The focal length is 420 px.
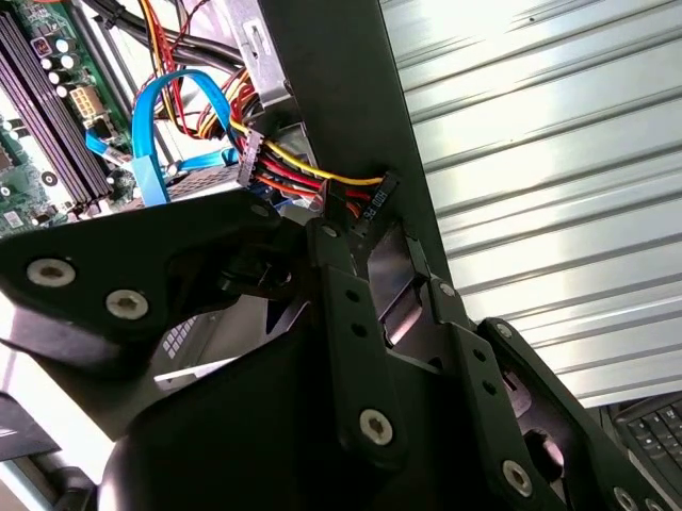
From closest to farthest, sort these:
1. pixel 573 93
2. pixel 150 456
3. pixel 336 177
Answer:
pixel 150 456 < pixel 336 177 < pixel 573 93

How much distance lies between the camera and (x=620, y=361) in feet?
1.347

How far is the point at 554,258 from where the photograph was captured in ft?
1.198

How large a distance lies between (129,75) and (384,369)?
0.319 meters

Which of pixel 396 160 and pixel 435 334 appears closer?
pixel 435 334

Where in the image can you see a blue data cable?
(149,138)

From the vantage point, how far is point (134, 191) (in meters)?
0.335

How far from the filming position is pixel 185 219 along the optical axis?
0.307 feet

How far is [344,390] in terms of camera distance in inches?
2.73

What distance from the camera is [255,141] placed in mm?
145

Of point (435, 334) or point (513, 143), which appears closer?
point (435, 334)

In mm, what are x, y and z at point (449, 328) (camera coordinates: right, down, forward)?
(26, 18, 101)

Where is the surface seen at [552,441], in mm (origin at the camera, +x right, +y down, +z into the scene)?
(49, 44, 97)

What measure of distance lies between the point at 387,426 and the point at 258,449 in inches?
0.80

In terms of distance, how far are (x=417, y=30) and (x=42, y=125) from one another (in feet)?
0.922

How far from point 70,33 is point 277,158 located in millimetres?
241

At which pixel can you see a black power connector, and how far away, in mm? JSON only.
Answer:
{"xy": [370, 203], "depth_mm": 152}

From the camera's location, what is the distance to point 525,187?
33.7 centimetres

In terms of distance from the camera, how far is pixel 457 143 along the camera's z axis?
32.3cm
